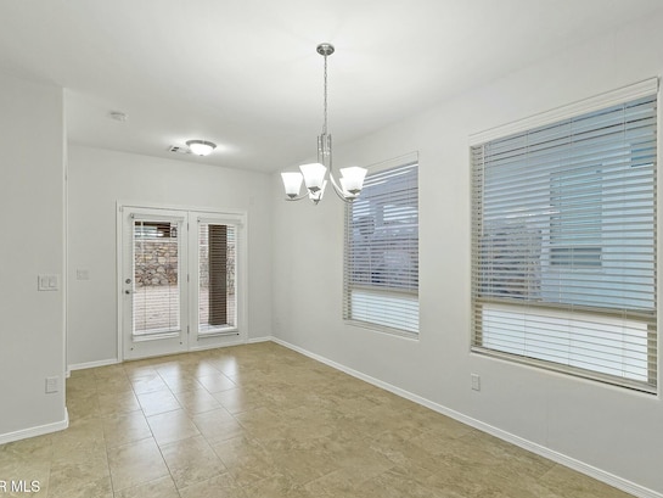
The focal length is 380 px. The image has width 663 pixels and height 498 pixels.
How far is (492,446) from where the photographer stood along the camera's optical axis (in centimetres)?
273

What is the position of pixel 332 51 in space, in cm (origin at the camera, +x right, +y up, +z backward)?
(1, 136, -261)

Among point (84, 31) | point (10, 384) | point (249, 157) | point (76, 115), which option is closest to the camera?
point (84, 31)

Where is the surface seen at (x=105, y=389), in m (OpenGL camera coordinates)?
(-2.41, -1.50, -4.10)

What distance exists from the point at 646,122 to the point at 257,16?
240 centimetres

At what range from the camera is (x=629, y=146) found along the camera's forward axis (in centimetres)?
224

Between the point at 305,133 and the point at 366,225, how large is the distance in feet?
4.21

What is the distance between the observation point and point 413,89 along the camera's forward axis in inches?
124

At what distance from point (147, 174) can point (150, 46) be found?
3.09m

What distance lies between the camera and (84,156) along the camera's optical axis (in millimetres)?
4931

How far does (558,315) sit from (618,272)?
1.61ft

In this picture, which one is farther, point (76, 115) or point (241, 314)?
point (241, 314)

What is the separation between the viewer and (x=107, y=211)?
509cm

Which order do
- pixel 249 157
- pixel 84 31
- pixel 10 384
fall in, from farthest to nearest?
pixel 249 157 → pixel 10 384 → pixel 84 31

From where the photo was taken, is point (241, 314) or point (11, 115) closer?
point (11, 115)

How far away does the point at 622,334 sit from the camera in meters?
2.28

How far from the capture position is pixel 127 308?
17.1 ft

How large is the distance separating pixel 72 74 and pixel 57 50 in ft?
1.18

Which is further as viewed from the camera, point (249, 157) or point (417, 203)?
point (249, 157)

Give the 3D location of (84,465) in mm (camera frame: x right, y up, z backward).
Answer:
(-1654, -1455, -2583)

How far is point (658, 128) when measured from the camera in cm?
210

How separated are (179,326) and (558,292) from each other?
16.1 feet
